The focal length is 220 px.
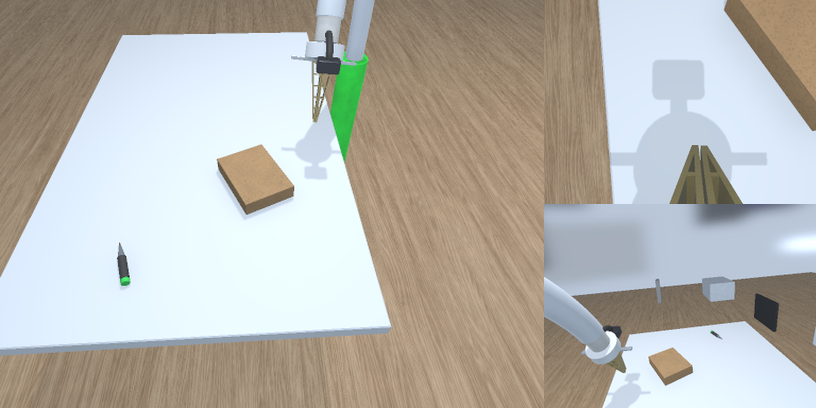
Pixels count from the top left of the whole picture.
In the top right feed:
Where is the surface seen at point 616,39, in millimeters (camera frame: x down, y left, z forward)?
(-61, 63, 217)

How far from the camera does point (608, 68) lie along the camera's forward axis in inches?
8.30

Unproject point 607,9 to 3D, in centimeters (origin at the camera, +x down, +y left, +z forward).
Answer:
(-9.4, 7.3, 22.5)

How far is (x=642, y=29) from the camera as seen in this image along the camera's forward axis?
0.723 feet

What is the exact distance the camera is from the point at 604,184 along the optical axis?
0.772m

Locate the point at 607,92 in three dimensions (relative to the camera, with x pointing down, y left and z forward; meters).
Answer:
(-0.009, 0.069, 0.206)

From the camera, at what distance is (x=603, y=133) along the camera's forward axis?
0.812 meters

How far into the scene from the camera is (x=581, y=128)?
0.815 m

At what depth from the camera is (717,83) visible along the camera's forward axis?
8.23 inches

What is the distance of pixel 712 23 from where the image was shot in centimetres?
22.3

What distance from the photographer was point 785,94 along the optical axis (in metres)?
0.207

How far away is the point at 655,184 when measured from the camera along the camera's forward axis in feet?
0.617
